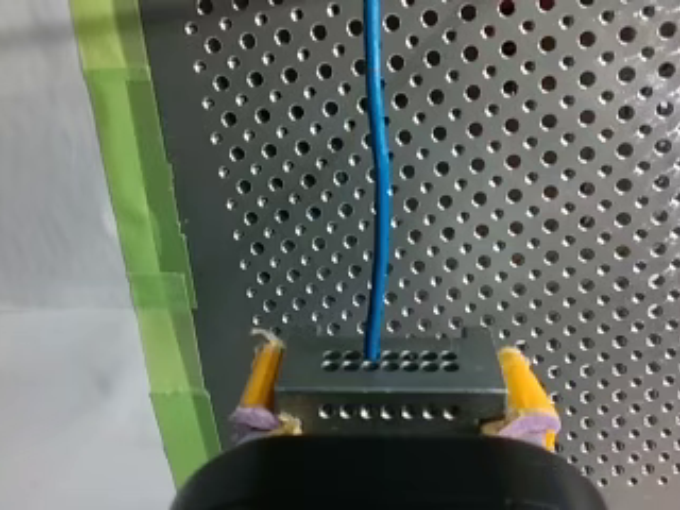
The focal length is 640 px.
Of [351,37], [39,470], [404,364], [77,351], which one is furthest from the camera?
[39,470]

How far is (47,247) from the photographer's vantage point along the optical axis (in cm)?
44.0

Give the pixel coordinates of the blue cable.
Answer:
(379, 160)

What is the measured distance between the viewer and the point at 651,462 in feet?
1.368

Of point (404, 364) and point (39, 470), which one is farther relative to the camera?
point (39, 470)

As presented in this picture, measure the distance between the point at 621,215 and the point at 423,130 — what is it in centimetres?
12.6

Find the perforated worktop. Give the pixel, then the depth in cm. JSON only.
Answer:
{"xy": [619, 213], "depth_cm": 36.4}

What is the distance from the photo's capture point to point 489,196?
1.212 ft

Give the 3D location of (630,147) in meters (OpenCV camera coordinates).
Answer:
(0.161, -0.060, 0.349)

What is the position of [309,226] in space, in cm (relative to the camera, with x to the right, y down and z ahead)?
(-1.9, -1.8, 39.6)

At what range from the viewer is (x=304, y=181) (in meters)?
0.389

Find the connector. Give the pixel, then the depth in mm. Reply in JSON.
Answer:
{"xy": [387, 402], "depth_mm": 112}

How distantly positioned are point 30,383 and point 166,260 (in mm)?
162

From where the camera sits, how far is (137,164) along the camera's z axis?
401 millimetres

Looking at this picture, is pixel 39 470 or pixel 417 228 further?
pixel 39 470

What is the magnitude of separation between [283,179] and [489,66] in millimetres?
135

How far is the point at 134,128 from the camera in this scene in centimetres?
39.2

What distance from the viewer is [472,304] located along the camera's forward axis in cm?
40.0

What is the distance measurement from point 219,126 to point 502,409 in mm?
307

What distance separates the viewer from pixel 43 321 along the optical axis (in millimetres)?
465
